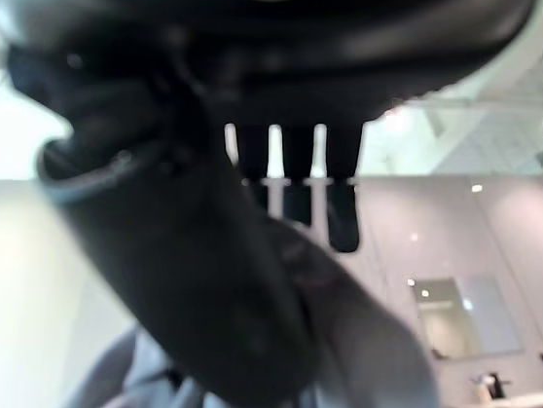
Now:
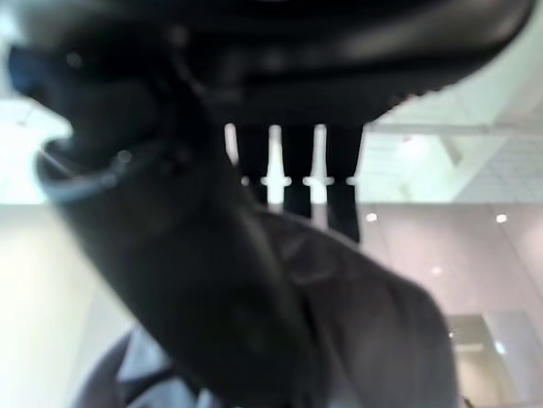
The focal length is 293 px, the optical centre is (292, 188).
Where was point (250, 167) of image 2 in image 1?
moved
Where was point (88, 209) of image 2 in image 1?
on the gripper
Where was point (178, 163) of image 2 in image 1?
on the gripper
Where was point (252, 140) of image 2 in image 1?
moved
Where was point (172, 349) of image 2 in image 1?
on the gripper
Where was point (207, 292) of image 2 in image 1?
on the gripper
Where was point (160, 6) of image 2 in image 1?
on the gripper
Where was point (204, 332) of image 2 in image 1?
on the gripper
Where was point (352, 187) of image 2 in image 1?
on the gripper
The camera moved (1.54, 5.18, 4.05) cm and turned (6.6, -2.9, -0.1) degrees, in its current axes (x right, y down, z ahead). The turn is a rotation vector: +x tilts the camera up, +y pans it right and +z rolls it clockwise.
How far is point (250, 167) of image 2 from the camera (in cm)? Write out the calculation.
Match in image 1: it moved, so can't triangulate
Depth ≈ 12.0 cm
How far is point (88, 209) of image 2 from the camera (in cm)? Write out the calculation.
Match in image 1: it moves with the camera, so can't triangulate
Depth ≈ 5.3 cm
